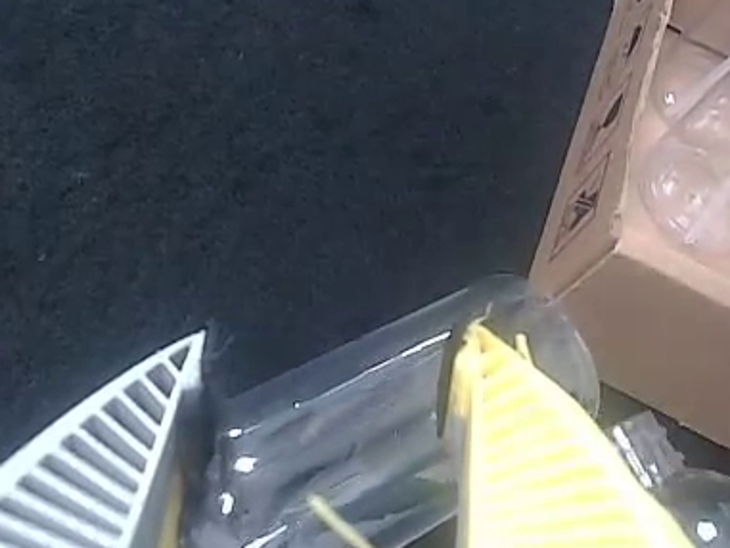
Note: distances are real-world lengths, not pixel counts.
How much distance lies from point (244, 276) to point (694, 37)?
0.190m

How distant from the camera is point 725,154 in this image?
0.953 feet

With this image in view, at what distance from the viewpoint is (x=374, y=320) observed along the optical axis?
0.726 ft

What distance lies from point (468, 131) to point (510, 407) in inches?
6.12

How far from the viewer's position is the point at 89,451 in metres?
0.104

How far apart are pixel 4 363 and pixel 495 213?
0.447 feet

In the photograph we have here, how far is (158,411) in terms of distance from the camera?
0.113 metres

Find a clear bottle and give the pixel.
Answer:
(330,455)

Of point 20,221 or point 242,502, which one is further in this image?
point 20,221

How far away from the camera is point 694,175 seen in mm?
282

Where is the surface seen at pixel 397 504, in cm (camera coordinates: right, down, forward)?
(0.6, 4.4, 16.9)

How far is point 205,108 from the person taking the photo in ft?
0.775

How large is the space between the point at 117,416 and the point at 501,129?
0.182 metres

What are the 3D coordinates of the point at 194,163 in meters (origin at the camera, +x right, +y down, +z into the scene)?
(-0.045, -0.029, 0.227)

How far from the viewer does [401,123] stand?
25.5cm

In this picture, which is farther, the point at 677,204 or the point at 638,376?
the point at 677,204

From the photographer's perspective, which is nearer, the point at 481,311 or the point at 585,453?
the point at 585,453

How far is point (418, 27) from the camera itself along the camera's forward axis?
27.6 centimetres
